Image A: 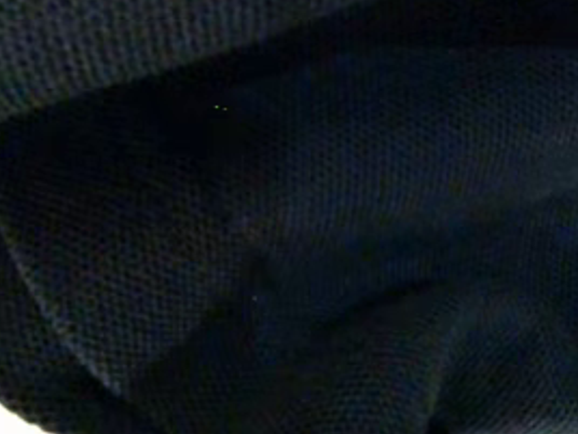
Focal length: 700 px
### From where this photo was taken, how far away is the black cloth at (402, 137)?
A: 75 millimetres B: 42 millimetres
A

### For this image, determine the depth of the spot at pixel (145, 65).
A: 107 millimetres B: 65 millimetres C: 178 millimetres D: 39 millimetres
B

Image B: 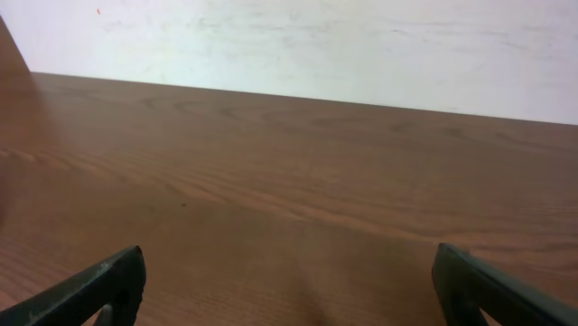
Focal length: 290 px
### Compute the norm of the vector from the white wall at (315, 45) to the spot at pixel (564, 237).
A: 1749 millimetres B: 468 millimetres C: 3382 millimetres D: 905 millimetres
B

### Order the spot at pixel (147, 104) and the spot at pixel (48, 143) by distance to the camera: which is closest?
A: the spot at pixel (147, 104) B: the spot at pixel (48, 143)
B

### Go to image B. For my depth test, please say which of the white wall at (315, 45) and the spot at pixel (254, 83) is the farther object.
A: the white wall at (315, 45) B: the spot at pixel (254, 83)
B

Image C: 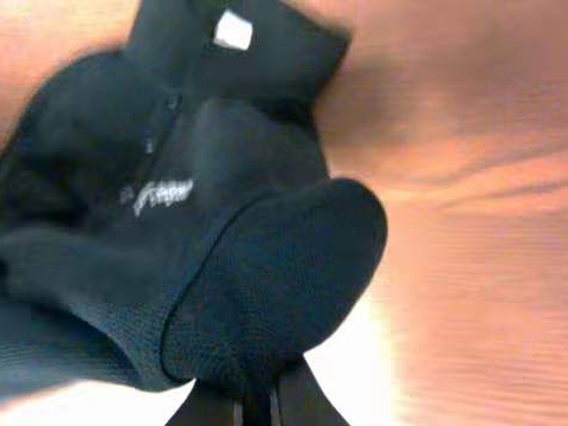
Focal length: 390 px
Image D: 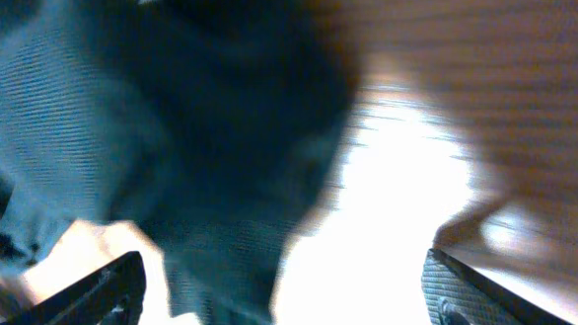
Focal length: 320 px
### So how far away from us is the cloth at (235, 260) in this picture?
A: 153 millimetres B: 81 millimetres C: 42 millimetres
B

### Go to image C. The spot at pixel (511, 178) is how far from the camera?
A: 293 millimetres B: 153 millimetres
A

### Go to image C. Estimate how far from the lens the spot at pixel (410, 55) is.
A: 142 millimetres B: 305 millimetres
B

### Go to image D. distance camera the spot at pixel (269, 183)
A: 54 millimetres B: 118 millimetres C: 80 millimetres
C

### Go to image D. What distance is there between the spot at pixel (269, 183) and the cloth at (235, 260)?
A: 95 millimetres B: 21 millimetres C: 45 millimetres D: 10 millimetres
B

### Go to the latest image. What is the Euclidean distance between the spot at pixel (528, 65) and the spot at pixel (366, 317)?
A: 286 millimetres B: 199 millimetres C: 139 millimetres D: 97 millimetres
D

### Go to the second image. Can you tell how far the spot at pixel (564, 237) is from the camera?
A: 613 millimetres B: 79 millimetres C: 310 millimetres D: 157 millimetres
C

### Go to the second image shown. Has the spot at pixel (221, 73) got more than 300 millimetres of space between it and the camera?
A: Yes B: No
A

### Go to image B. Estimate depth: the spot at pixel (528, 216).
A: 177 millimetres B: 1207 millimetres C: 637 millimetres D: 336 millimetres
D

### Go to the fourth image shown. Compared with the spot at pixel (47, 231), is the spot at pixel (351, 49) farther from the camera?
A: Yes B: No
B

